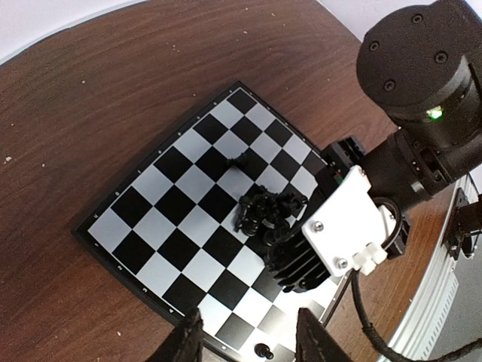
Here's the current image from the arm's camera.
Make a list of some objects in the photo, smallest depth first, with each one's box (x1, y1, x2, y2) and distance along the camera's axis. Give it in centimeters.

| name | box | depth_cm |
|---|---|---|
| black chess piece | [255, 343, 274, 360] | 22.8 |
| black and white chessboard | [77, 82, 346, 362] | 23.8 |
| black chess piece | [227, 152, 249, 170] | 28.0 |

